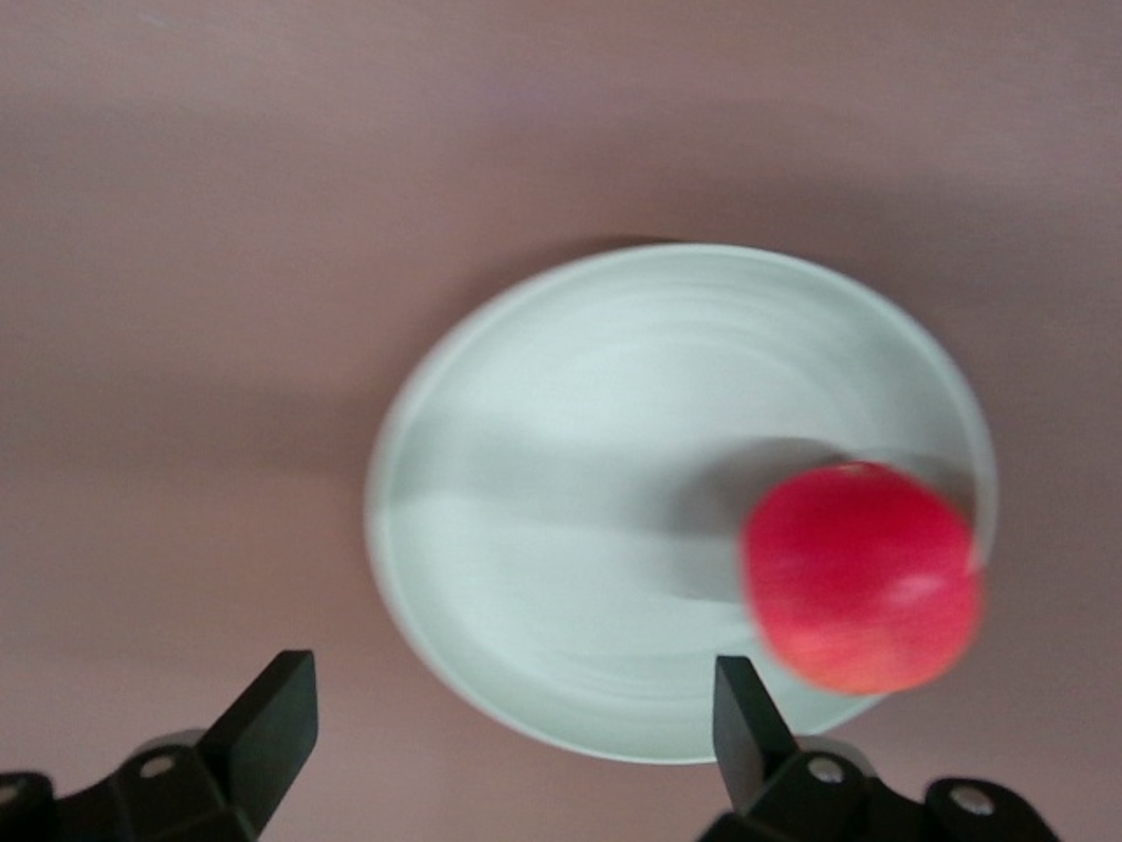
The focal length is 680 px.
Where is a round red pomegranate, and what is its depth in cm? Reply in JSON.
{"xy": [863, 579], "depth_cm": 20.4}
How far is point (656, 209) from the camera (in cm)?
22.9
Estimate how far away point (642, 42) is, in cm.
20.9
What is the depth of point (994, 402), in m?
0.252
